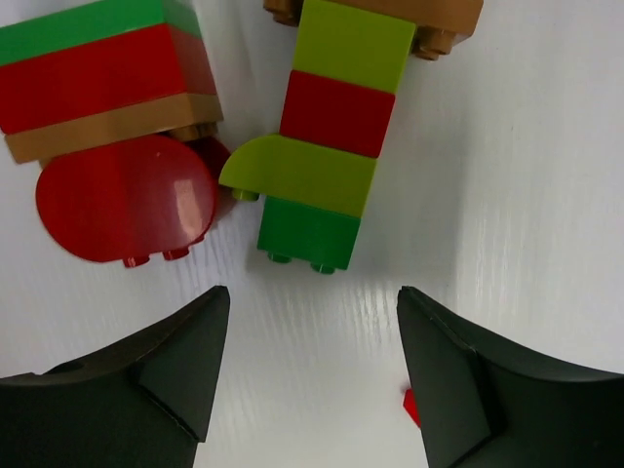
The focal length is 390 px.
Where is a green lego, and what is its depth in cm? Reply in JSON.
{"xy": [299, 231], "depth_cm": 12.6}
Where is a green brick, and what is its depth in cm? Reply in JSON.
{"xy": [349, 44], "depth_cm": 10.7}
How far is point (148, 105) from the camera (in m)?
0.12
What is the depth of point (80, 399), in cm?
5.6
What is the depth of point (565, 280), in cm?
15.8
